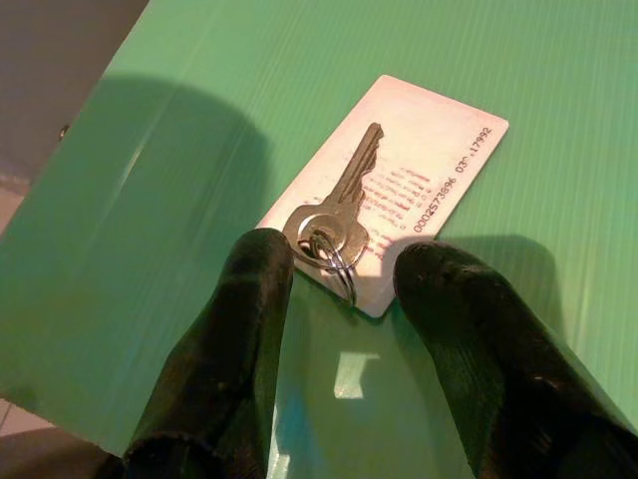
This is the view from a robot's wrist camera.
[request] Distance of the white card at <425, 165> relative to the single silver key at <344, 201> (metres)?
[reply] approx 0.028 meters
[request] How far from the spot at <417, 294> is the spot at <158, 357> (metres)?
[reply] approx 0.078 meters
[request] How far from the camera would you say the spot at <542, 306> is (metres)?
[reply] Somewhere near 0.106 meters.
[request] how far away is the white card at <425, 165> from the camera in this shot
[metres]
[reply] Looks like 0.126 meters.
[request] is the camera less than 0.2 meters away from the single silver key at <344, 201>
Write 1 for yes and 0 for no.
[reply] 1
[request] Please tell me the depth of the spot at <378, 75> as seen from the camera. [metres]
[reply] It's roughly 0.147 meters from the lens.
